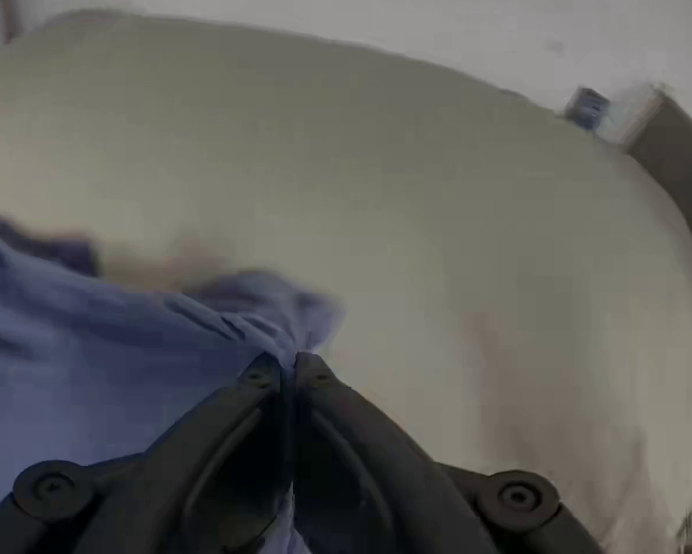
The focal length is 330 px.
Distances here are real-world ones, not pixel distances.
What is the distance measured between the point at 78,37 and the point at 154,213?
0.567 m

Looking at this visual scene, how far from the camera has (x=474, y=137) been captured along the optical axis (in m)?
0.529

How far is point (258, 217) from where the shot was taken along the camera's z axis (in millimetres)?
303

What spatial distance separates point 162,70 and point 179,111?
0.454 ft

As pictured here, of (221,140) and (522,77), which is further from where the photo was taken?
(522,77)

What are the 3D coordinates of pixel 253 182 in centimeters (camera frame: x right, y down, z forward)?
(-9.5, -9.7, 32.2)

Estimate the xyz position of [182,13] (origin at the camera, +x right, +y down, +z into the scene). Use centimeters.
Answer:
(-37.8, -62.6, 54.5)

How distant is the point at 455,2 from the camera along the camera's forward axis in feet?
2.004

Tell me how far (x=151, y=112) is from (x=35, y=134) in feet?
0.529

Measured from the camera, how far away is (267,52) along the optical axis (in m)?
0.507

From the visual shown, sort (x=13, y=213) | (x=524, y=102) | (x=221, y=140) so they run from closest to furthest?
(x=13, y=213) < (x=221, y=140) < (x=524, y=102)

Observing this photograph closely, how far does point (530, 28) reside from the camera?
670 millimetres

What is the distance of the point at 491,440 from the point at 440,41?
34.70 inches

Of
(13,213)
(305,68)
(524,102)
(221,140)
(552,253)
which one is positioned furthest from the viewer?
(524,102)

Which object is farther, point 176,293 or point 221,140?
point 221,140

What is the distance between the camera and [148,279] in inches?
9.32

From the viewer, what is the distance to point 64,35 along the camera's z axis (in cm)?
38.1

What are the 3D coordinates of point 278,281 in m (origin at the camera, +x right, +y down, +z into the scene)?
(-0.055, 0.004, 0.271)

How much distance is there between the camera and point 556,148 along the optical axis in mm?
654

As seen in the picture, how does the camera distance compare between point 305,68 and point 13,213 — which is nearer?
point 13,213

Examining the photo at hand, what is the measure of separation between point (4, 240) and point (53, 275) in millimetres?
81

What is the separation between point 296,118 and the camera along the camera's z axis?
0.405 m

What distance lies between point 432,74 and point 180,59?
568mm
